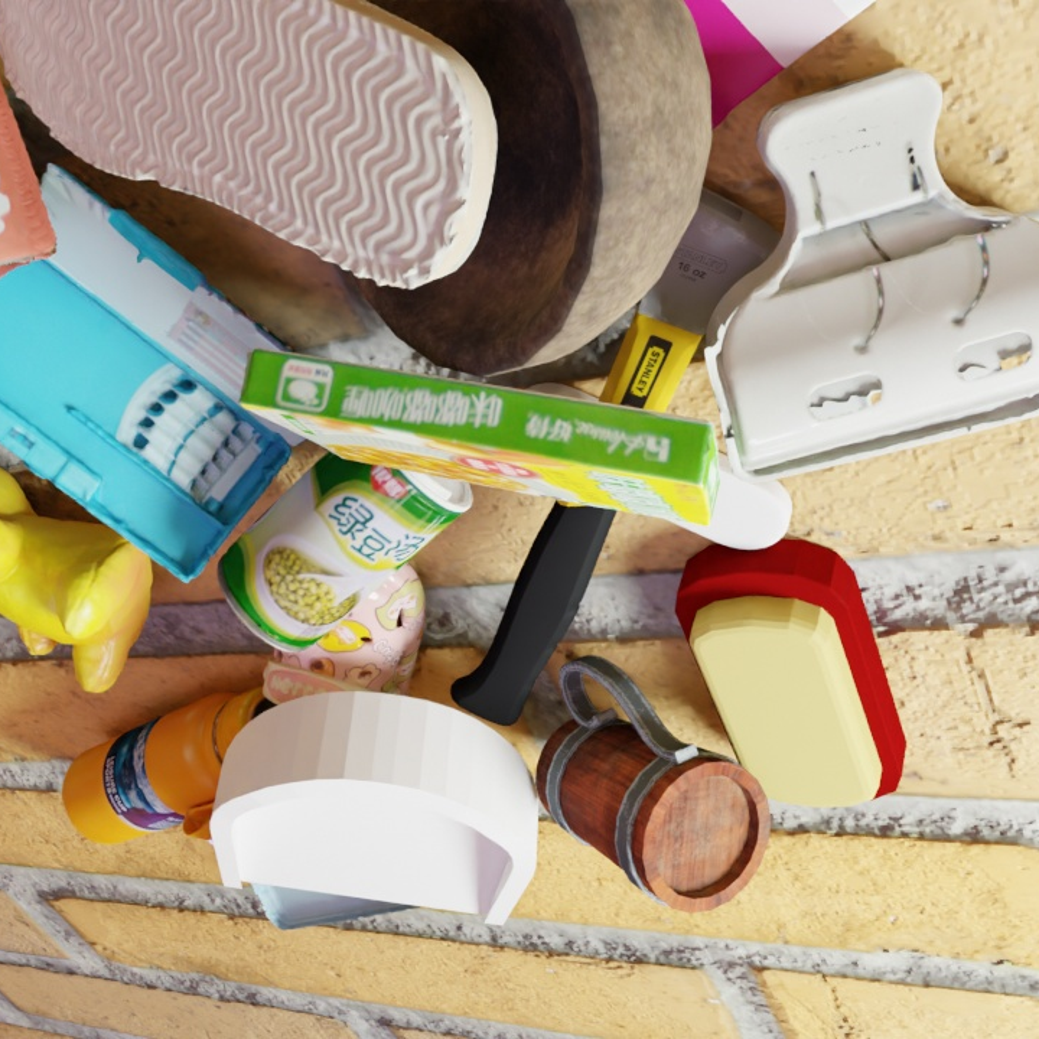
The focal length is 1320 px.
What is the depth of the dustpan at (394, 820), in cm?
79.0
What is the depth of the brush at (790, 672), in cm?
65.9
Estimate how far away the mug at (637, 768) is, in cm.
70.7
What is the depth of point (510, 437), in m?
0.506
